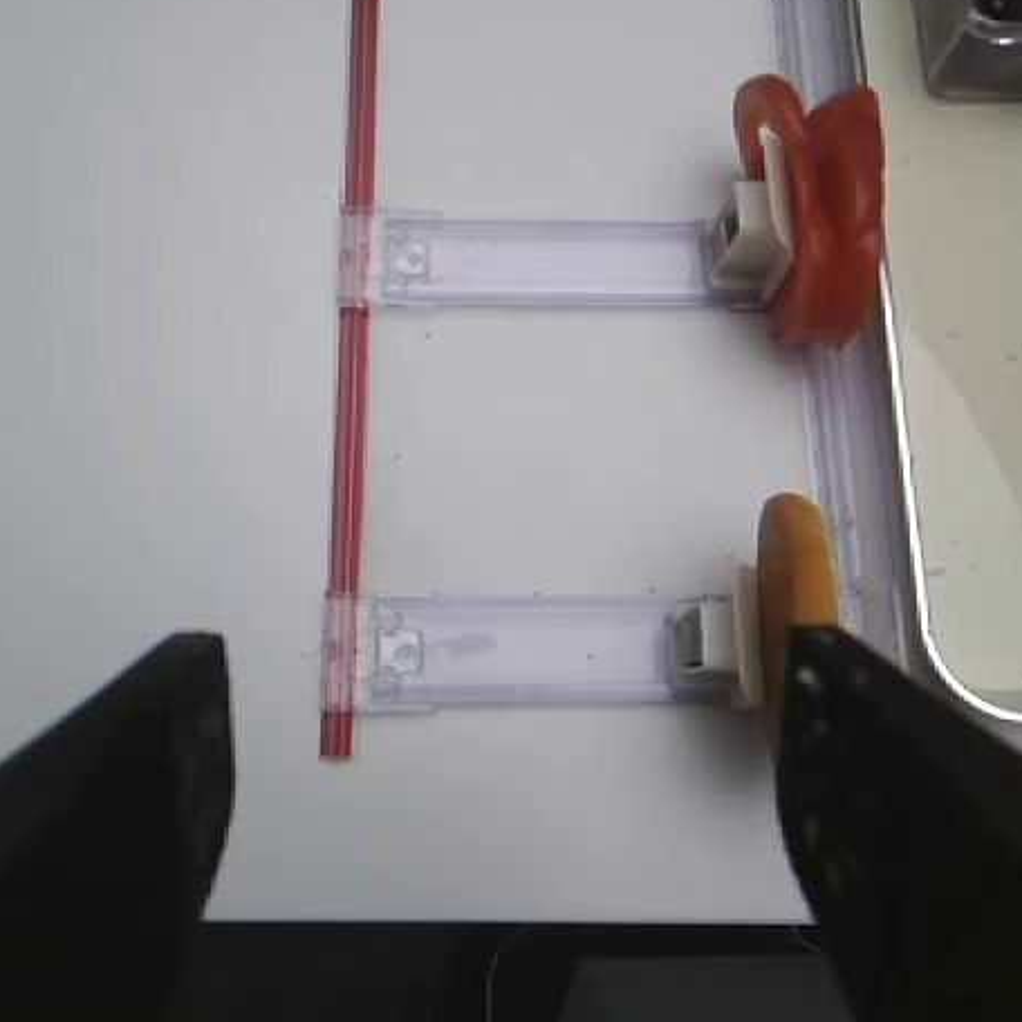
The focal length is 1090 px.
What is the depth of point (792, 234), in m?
0.351
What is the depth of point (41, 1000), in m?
0.063
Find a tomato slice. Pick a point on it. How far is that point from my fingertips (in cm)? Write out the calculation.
Where the fingertips would meet: at (509, 705), depth ≈ 12.1 cm
Tomato slice: at (834, 146), depth ≈ 34.7 cm
Forward = object depth - fingertip depth = 34.7 - 12.1 = 22.6 cm
Right of the fingertips ≈ 10.4 cm
Down from the fingertips ≈ -12.4 cm
Straight-line distance = √(forward² + right² + down²) = √(22.6² + 10.4² + (-12.4)²) = 27.8 cm
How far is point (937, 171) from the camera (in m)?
0.414
